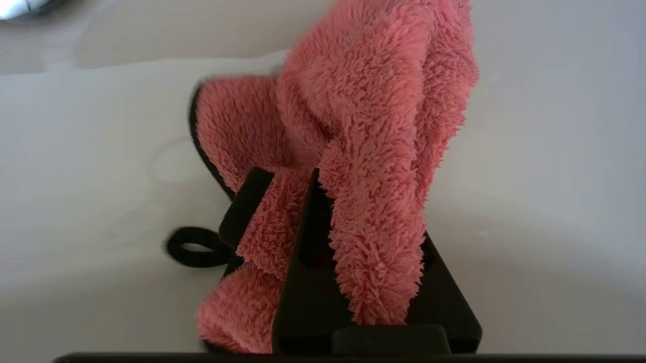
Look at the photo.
Where along the depth axis is the surface at (197, 261), counting from the camera?
Approximately 167 millimeters
I need the actual distance from the surface at (122, 275) to the surface at (626, 214), not the on-screen one.
Approximately 259 millimeters
What distance separates the surface at (122, 275) from the camera?
Approximately 172 millimeters
Is it more than 120 millimeters from the camera to the surface at (150, 215)?
Yes
What distance is the surface at (2, 152) from the camera at?
Approximately 158 millimeters
